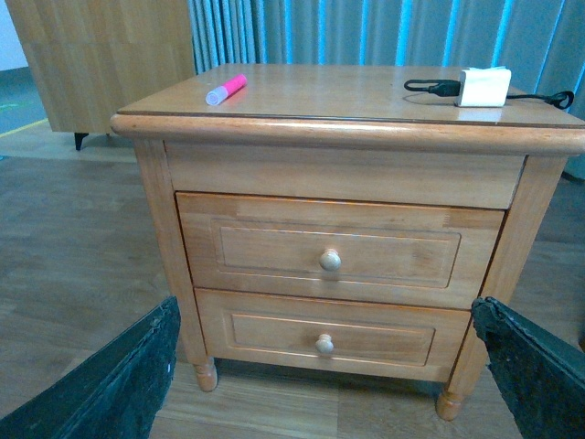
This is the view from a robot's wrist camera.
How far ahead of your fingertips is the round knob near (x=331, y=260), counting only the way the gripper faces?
0.27 m
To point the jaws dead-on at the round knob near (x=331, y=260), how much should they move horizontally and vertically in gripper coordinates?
right 0.04 m / down 0.18 m
